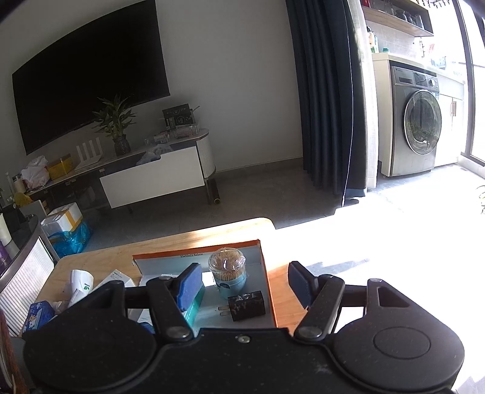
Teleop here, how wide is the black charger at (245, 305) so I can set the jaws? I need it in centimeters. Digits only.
4
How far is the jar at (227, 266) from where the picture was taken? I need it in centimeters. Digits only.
28
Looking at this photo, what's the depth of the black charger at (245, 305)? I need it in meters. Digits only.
0.26
